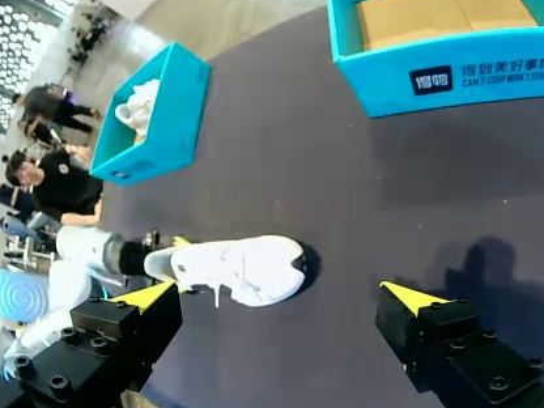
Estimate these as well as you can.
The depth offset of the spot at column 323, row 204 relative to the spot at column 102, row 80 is -403.7 cm.
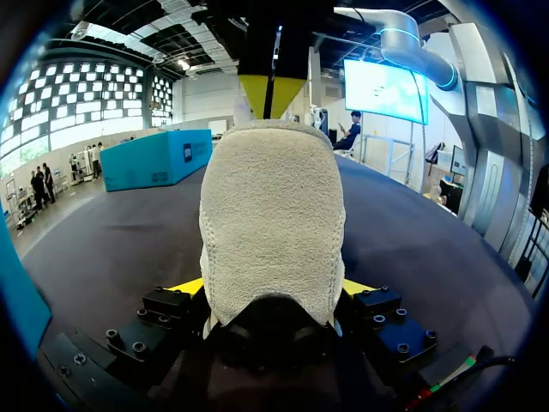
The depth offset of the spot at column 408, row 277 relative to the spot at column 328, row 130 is -368.6 cm.
